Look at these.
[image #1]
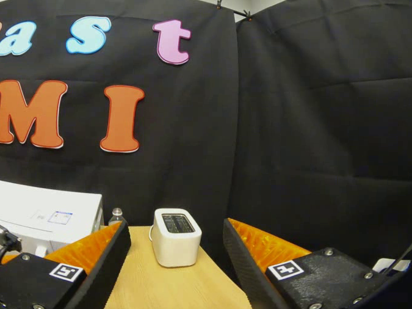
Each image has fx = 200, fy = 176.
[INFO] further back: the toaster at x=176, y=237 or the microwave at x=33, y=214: The toaster.
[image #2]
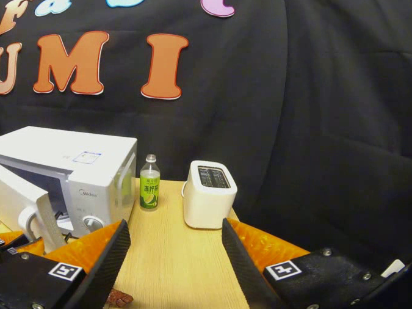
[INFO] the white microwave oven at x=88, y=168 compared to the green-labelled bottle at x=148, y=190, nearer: The white microwave oven.
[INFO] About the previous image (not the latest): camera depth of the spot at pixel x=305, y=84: 26.4 inches.
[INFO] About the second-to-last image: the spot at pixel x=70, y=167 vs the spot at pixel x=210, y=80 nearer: The spot at pixel x=70, y=167.
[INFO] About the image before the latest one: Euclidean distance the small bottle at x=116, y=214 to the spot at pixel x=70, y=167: 12.7 inches.
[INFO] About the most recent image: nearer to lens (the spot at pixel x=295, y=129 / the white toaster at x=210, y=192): The white toaster at x=210, y=192.
